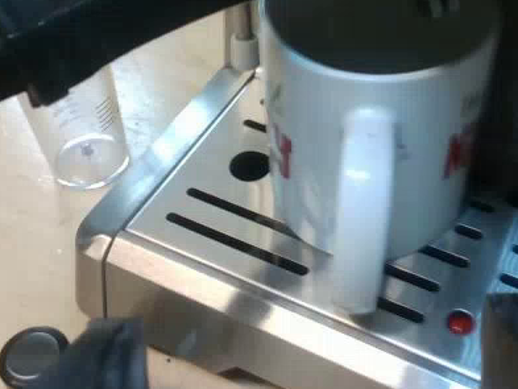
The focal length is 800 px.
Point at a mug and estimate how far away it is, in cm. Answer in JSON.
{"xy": [374, 82], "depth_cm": 24.7}
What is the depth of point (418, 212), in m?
0.299
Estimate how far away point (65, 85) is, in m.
0.204
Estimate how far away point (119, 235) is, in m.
0.328
